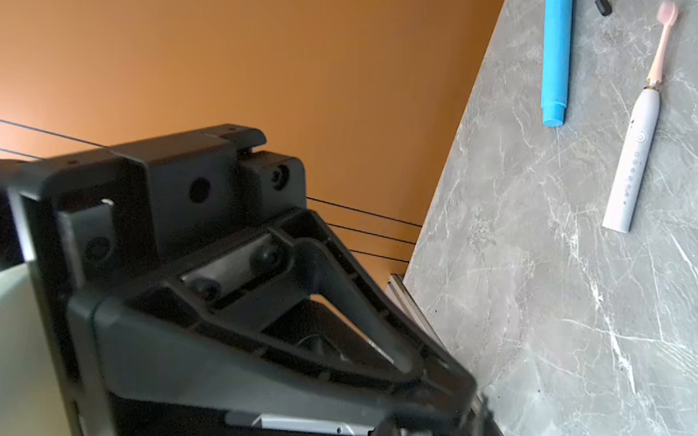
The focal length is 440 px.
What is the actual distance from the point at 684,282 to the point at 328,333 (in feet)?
1.148

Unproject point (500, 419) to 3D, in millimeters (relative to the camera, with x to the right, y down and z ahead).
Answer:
(185, 227, 519)

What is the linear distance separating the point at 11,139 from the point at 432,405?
2.402 ft

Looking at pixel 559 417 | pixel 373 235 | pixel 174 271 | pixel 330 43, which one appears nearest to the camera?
pixel 174 271

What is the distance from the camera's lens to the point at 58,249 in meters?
0.123

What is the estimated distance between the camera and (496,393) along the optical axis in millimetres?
533

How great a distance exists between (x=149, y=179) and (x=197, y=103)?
613 mm

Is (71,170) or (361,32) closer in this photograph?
(71,170)

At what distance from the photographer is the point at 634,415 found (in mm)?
359

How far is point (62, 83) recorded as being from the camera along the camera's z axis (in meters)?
0.657

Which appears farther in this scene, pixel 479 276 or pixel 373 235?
pixel 373 235

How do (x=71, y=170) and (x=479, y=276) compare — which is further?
(x=479, y=276)

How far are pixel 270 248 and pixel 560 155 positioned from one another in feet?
1.515

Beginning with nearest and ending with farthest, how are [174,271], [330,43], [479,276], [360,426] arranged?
[360,426]
[174,271]
[479,276]
[330,43]

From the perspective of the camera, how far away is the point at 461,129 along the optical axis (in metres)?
0.734

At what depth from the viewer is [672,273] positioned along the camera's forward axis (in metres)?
0.346

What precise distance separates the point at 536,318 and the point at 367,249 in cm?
40.3

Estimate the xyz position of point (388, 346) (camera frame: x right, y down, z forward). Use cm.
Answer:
(1.2, 3.2, 12.3)

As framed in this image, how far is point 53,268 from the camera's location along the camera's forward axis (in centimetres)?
12.4

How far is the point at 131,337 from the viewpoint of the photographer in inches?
4.42

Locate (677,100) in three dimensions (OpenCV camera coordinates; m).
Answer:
(0.314, -0.105, 0.366)

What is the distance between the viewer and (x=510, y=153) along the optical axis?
0.594 meters
